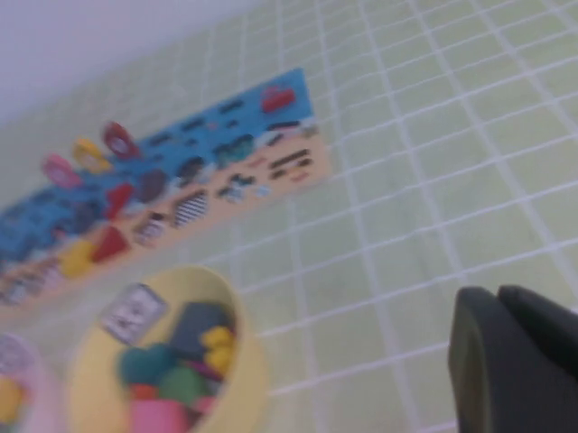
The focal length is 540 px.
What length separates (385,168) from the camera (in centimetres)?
38.2

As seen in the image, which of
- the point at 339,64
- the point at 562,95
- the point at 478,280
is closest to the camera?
the point at 478,280

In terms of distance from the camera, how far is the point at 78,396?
32.7 cm

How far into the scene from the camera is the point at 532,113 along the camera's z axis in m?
0.356

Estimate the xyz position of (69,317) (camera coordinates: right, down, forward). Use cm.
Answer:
(-16.9, 7.5, 43.8)

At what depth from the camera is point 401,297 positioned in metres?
0.302

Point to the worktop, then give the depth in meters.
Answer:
(452, 162), 0.356 meters

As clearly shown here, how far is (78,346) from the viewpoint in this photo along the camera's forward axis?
407 millimetres

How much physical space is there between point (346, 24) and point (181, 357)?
15.53 inches

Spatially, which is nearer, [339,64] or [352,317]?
[352,317]

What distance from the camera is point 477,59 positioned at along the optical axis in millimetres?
424

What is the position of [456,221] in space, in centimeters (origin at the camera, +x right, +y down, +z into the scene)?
(10.2, -0.1, 32.1)

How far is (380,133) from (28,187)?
44.3cm

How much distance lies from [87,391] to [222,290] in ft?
0.336

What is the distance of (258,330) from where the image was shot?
0.336 m

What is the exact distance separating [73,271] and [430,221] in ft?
1.011

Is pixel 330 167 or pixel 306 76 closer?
pixel 330 167

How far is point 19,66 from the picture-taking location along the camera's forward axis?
2.494ft
